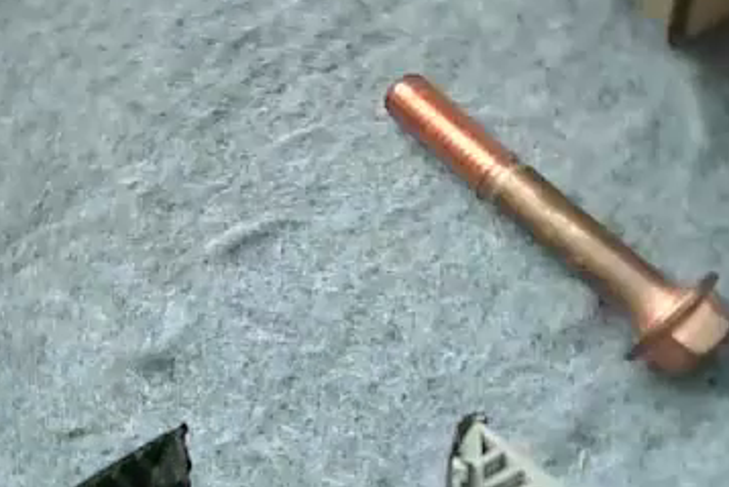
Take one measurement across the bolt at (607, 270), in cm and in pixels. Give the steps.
Actual span ≈ 6.5 cm
Endpoints: (418, 141), (719, 347)
Span in pixels = √((719 − 418)² + (347 − 141)²) = 365 px
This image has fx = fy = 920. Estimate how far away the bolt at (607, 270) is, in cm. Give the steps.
Depth = focal length × actual span / span in pixels = 920 × 6.5 / 365 = 16.4 cm
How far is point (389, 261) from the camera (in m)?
0.183
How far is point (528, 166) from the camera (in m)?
0.170
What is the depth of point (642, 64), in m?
0.163
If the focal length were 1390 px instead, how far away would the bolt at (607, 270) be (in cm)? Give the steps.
Depth = focal length × actual span / span in pixels = 1390 × 6.5 / 365 = 24.8 cm
